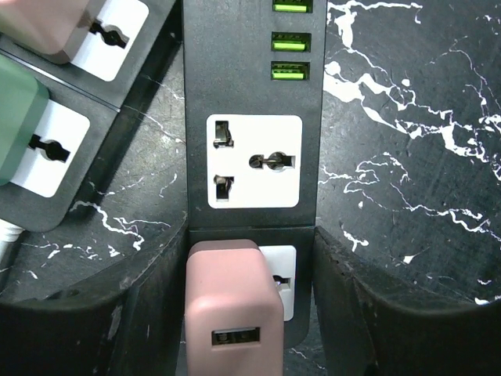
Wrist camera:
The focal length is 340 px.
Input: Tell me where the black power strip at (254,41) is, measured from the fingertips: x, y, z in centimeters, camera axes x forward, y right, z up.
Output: -3.8, 0.2, 6.7
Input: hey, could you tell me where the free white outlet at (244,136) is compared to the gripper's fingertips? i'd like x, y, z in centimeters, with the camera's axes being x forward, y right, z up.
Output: -3.2, -0.2, 3.7
